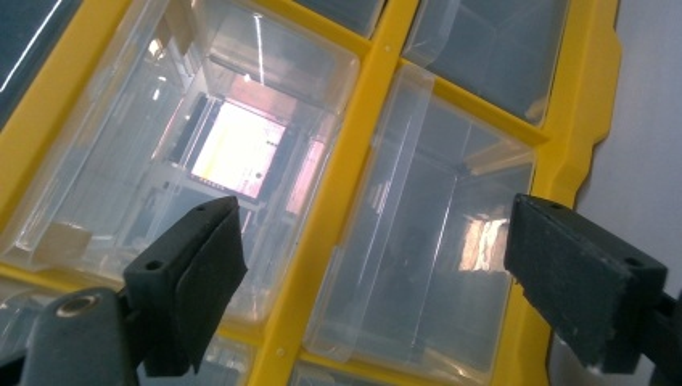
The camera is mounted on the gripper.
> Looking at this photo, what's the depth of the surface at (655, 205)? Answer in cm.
13.3
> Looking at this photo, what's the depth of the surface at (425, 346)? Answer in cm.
14.1
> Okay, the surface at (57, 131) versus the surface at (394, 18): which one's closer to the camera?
surface at (57, 131)
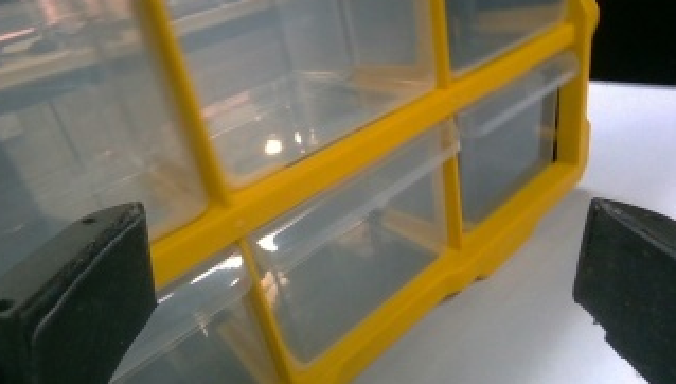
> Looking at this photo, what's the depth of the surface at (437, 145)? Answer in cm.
21.8
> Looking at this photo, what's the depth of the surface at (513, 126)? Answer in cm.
27.5
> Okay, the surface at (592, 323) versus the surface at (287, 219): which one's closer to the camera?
surface at (287, 219)
